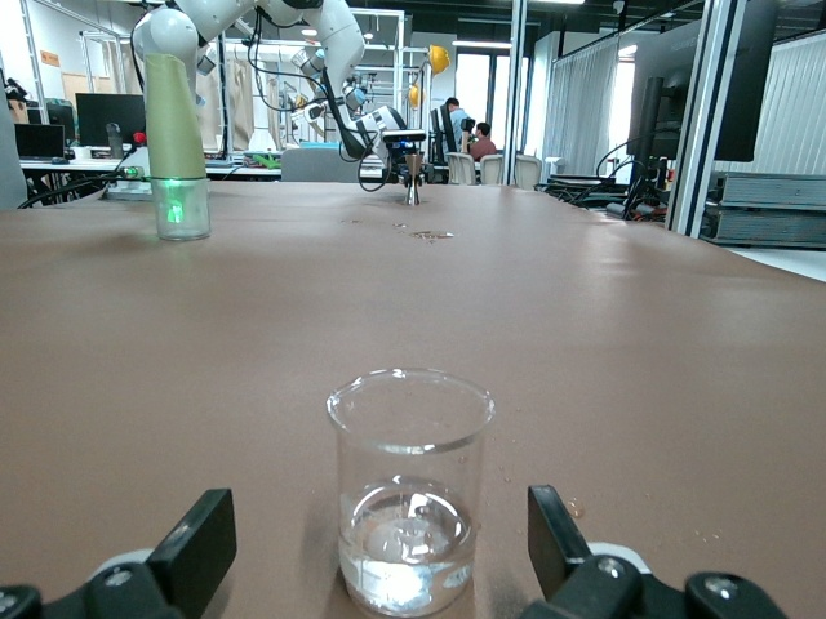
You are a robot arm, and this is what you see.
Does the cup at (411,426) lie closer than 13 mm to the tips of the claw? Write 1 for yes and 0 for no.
0
